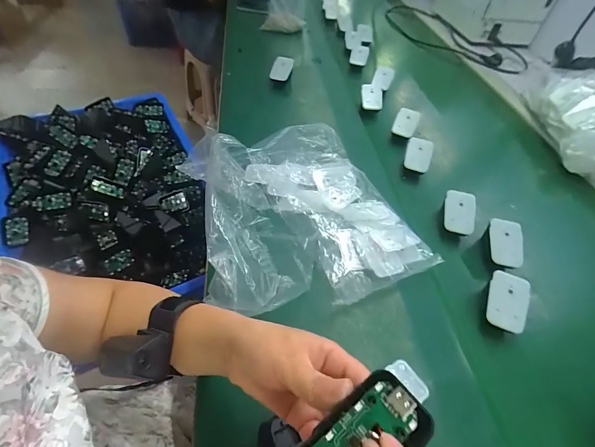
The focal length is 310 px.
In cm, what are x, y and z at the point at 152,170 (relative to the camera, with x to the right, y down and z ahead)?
(-31.1, -11.3, 67.4)

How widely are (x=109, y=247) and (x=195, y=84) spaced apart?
110.7 centimetres

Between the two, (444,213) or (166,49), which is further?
(166,49)

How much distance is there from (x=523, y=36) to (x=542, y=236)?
569 millimetres

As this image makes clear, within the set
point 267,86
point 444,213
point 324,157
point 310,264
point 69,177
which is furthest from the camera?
point 267,86

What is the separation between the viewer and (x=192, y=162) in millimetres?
496

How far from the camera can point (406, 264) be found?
416 mm

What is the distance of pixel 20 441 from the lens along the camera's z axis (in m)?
0.184

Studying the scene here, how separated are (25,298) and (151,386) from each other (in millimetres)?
265

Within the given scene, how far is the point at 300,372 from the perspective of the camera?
204mm

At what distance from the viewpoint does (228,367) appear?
0.804 feet

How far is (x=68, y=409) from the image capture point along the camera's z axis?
220 millimetres

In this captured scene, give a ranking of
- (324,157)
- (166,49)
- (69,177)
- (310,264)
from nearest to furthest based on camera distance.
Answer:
1. (310,264)
2. (324,157)
3. (69,177)
4. (166,49)

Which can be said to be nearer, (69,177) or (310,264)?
(310,264)

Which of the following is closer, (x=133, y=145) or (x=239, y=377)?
(x=239, y=377)

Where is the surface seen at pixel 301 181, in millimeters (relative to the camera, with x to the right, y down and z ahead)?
(7, -67, 500)

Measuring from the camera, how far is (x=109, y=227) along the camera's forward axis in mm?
611

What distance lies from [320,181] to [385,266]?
18.0 cm

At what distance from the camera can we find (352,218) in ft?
1.530

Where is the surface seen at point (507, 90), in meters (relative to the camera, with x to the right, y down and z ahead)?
(0.529, -0.335, 0.791)

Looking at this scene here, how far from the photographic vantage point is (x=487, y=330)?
39.3cm

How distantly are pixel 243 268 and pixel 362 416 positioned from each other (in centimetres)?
20.7

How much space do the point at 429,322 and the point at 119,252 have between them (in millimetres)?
535
